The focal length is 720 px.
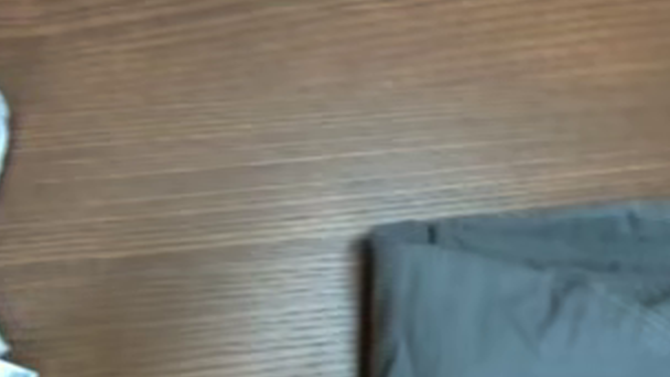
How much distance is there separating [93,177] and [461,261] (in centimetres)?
19.3

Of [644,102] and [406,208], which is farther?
[644,102]

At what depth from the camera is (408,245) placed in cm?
36.2

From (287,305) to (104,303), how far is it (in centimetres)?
9.1

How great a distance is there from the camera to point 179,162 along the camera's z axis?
0.387 meters

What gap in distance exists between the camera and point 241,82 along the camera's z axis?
1.317 ft

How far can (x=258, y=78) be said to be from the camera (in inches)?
15.88

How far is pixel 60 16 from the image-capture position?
401 mm

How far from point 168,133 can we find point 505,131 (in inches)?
7.33

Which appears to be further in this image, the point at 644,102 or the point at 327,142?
the point at 644,102

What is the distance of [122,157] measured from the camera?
0.384 meters

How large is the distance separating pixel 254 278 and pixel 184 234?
0.140 feet

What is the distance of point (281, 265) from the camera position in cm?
37.8

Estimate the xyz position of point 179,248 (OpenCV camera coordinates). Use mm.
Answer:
(-79, 31, 375)

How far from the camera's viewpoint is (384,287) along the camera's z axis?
36.1 cm

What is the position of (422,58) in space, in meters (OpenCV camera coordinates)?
(0.051, -0.073, 0.417)

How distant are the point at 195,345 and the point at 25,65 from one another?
17.0 centimetres

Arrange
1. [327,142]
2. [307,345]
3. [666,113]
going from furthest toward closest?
[666,113], [327,142], [307,345]

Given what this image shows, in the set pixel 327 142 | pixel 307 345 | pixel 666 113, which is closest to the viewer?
pixel 307 345

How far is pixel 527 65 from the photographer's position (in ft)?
1.387

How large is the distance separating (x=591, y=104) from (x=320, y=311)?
0.664 feet

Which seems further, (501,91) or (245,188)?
(501,91)

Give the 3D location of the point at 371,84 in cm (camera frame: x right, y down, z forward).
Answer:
(2.1, -5.7, 40.9)
